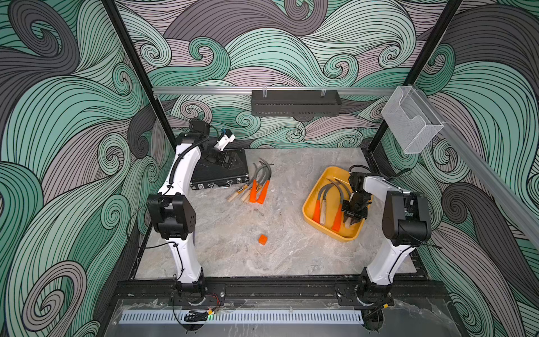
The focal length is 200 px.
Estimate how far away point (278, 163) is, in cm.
118.1
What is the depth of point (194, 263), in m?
0.64
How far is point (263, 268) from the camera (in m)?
0.81
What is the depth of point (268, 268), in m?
0.81
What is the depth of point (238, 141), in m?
1.23
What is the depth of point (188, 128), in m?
1.17
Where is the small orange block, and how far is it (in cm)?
(262, 240), 86.0 cm
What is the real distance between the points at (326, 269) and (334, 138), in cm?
73.1
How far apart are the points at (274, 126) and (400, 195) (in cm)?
75.6
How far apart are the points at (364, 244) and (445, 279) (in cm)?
29.1
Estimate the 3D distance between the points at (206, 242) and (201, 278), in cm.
21.5
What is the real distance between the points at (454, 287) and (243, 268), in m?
0.77
